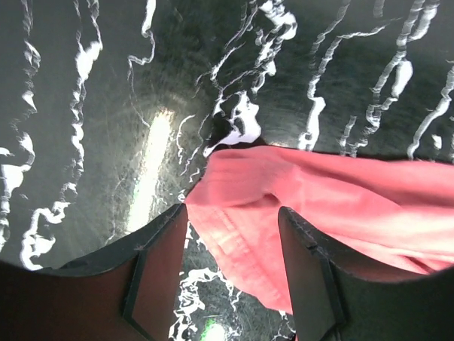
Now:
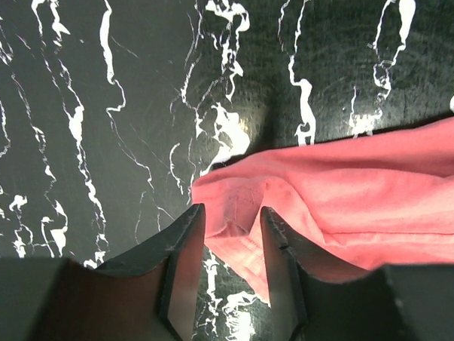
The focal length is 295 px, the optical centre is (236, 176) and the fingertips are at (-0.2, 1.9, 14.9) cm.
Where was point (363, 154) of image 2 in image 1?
[348, 171]
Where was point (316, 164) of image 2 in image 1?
[310, 169]
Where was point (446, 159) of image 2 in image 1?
[400, 190]
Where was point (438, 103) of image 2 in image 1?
[403, 148]
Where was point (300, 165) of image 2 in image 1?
[299, 166]
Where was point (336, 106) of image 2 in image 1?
[337, 127]
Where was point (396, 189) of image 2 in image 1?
[368, 205]
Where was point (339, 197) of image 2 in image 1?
[326, 200]
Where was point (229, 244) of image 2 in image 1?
[211, 221]
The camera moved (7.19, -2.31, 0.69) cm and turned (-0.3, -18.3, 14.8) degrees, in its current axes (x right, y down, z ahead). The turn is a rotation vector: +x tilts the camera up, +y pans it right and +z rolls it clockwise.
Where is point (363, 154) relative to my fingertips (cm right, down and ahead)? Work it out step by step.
Match in image 1: (348, 171)
Lens distortion: small
With the camera's turn undone = (348, 171) rotated by (0.3, 18.3, -14.8) degrees = (468, 120)
Shift in x = 468 − 363 = 105 px
Pixels from centre = 468 − 236 = 232 px
Depth = (focal length × move right − pixels from centre × move ahead) ÷ shift = (295 × 7.19 − 232 × 0.69) ÷ 105 = (2121.05 − 160.08) ÷ 105 = 1960.97 ÷ 105 = 18.7 cm
Right of the camera = (x − centre x) × depth ÷ focal length = (363 − 236) × 18.7 ÷ 295 = 8.1 cm
Down from the camera = (y − centre y) × depth ÷ focal length = (154 − 176) × 18.7 ÷ 295 = -1.4 cm
From the fingertips = (right, down, depth) − fingertips = (8.1, -1.4, 18.7) − (-0.2, 1.9, 14.9) = (8.3, -3.3, 3.8) cm
Between the fingers? no
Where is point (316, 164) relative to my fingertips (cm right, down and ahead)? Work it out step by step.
Match in image 1: (310, 169)
Lens distortion: small
With the camera's turn undone = (310, 169) rotated by (0.3, 18.3, -14.8) degrees = (416, 132)
Shift in x = 416 − 316 = 100 px
Pixels from centre = 416 − 236 = 180 px
Depth = (focal length × move right − pixels from centre × move ahead) ÷ shift = (295 × 7.19 − 180 × 0.69) ÷ 100 = (2121.05 − 124.2) ÷ 100 = 1996.85 ÷ 100 = 20.0 cm
Right of the camera = (x − centre x) × depth ÷ focal length = (316 − 236) × 20.0 ÷ 295 = 5.4 cm
Down from the camera = (y − centre y) × depth ÷ focal length = (164 − 176) × 20.0 ÷ 295 = -0.8 cm
From the fingertips = (right, down, depth) − fingertips = (5.4, -0.8, 20.0) − (-0.2, 1.9, 14.9) = (5.6, -2.7, 5.1) cm
Between the fingers? no
